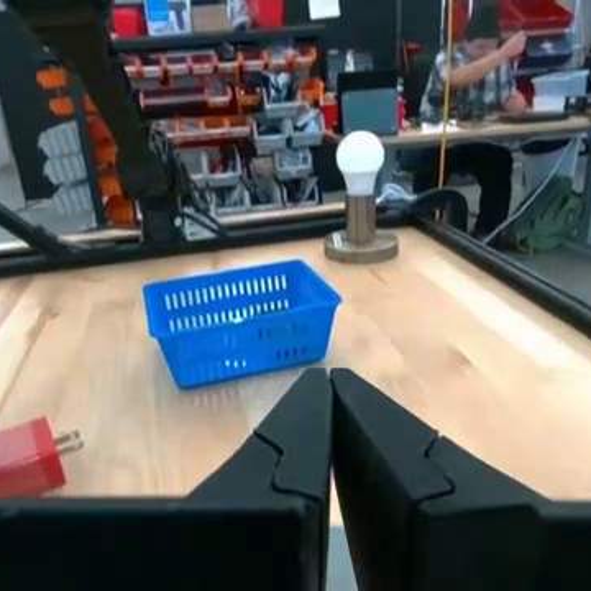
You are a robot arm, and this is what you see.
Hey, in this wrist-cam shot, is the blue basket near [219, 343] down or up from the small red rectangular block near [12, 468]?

Up.

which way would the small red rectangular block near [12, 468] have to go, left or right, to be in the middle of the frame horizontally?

Right.

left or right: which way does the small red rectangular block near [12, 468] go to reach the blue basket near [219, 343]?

Right.

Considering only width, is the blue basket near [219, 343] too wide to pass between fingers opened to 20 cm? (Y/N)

N.

